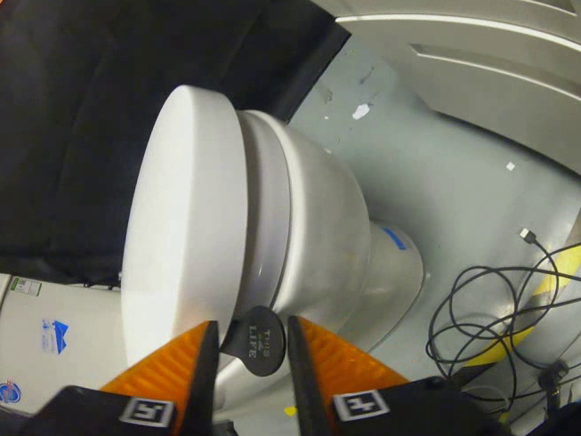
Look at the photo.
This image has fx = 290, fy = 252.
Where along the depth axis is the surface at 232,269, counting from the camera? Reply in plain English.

14.8 cm or so.

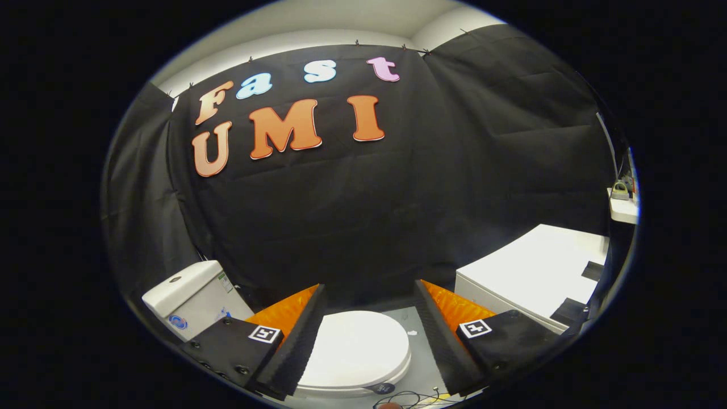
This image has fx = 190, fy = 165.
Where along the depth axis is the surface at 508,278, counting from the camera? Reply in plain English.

30.7 cm or so.

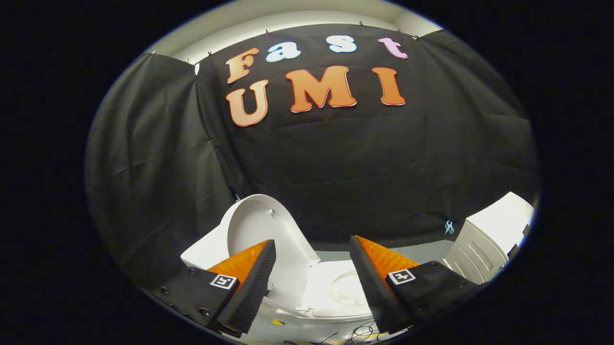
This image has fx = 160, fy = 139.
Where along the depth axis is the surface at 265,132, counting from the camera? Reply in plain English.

92.9 cm or so.

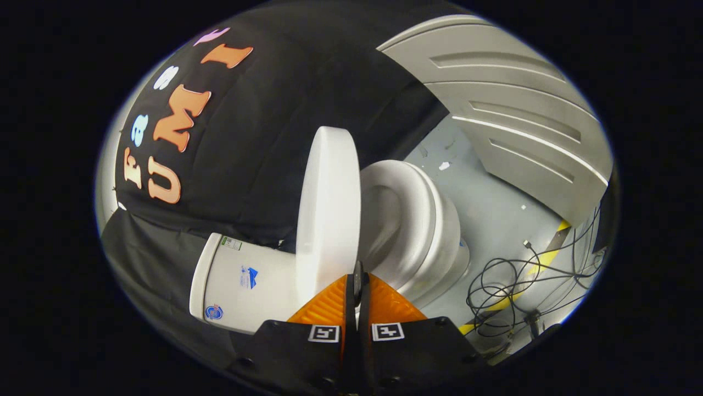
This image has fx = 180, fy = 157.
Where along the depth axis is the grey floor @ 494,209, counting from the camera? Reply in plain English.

50.8 cm or so.

